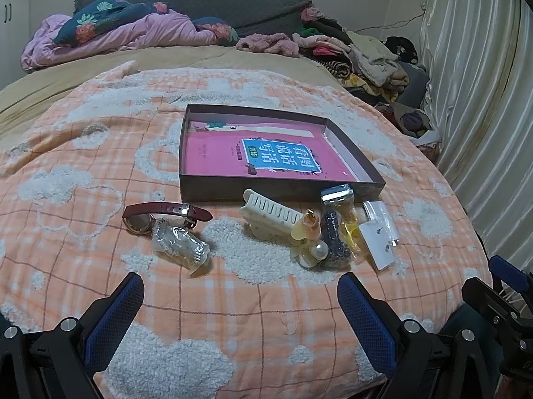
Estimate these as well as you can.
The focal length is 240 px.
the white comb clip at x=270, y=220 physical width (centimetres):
6.1
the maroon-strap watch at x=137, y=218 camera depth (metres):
0.241
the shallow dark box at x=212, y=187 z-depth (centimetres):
27.3
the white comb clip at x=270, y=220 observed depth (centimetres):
25.4
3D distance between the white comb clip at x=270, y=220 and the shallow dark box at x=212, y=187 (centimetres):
7.7
